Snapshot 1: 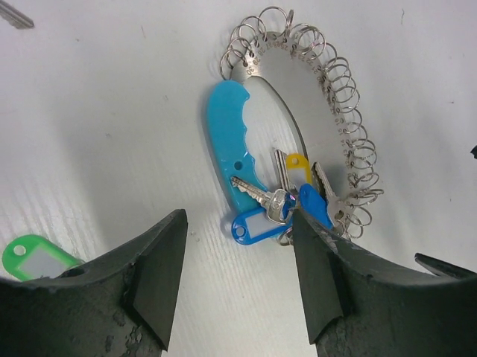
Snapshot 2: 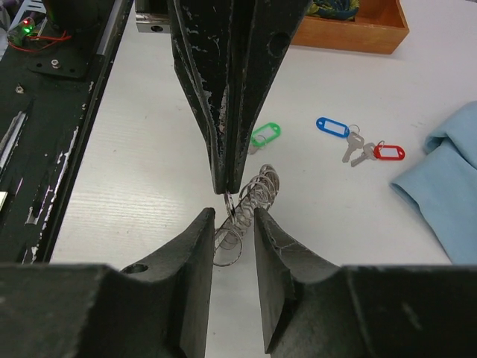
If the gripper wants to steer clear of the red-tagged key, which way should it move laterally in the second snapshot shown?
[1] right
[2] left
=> 2
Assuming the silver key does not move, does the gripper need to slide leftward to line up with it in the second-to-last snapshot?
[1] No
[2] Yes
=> 1
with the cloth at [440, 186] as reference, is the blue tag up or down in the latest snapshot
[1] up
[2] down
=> 1
